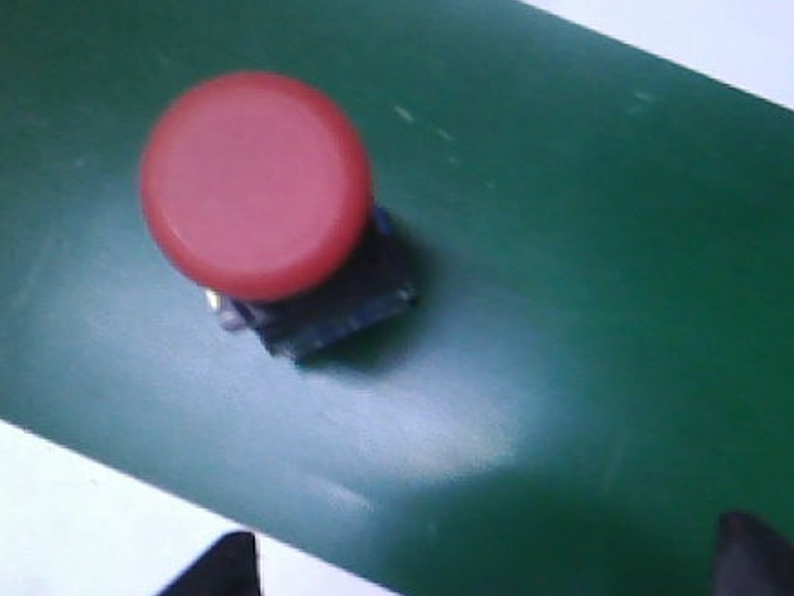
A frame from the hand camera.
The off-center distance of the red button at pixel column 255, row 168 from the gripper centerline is 3.9 cm left.
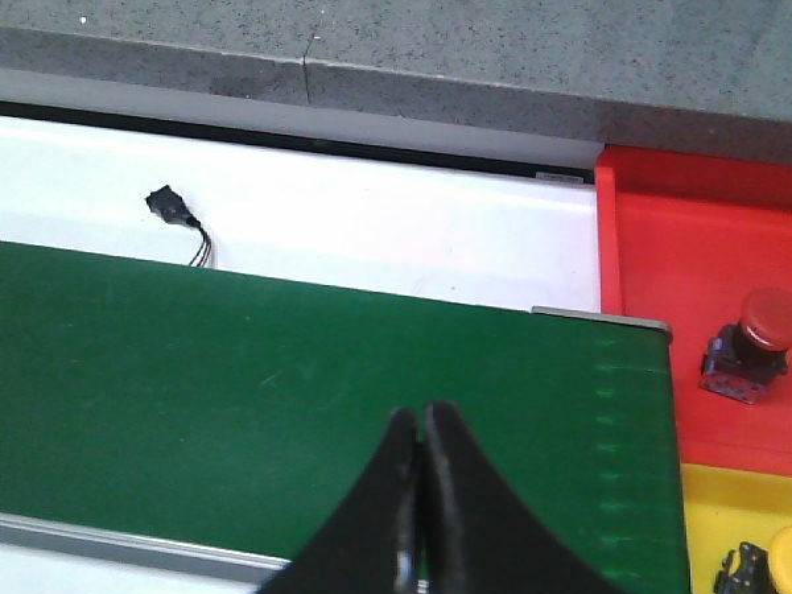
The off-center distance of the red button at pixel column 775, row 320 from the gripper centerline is 19.2 cm right.
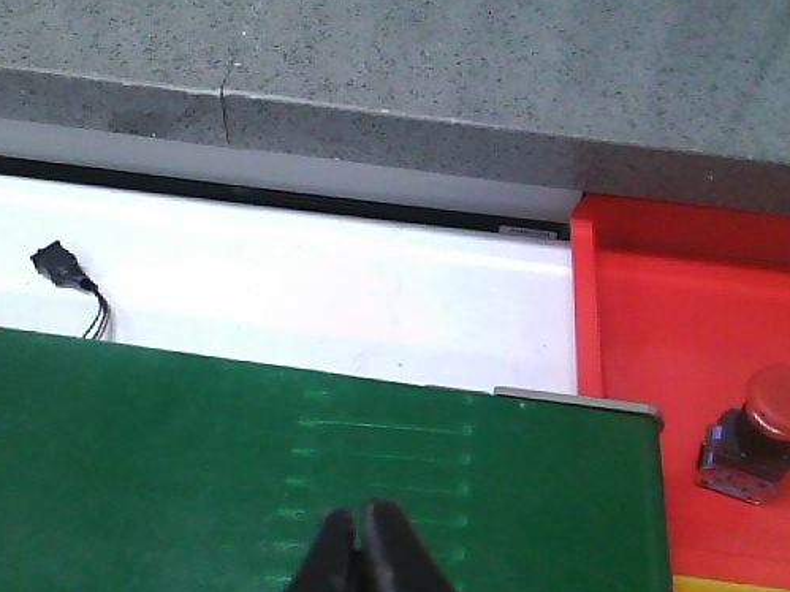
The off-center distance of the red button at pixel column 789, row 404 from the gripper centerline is 19.4 cm right.
